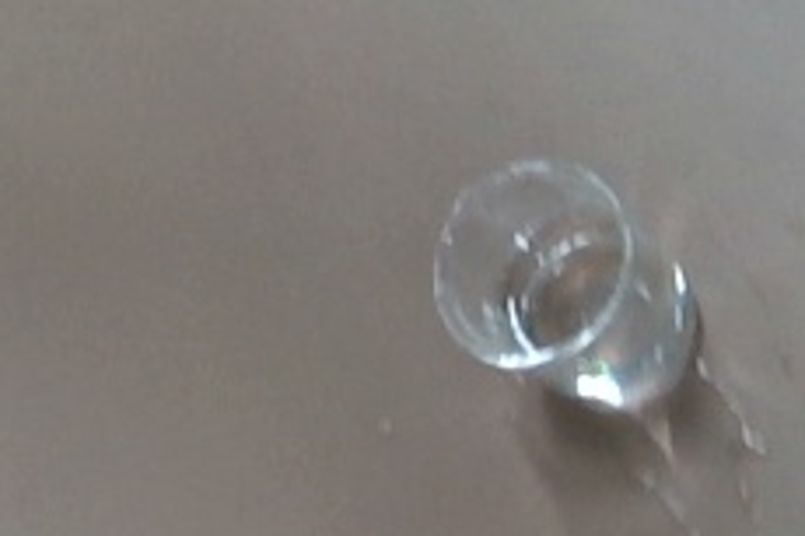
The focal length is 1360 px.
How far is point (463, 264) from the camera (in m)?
0.378
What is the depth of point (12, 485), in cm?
45.4
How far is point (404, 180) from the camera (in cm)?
39.9
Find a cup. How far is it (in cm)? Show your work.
Pixel: (554, 285)
Edge pixels: (446, 228), (694, 334)
Size in the image = √((694 − 446)² + (334 − 228)²) = 270 px
True size ≈ 7.6 cm
Depth = focal length × true size ÷ size in the image = 1360 × 7.6 ÷ 270 = 38.3 cm
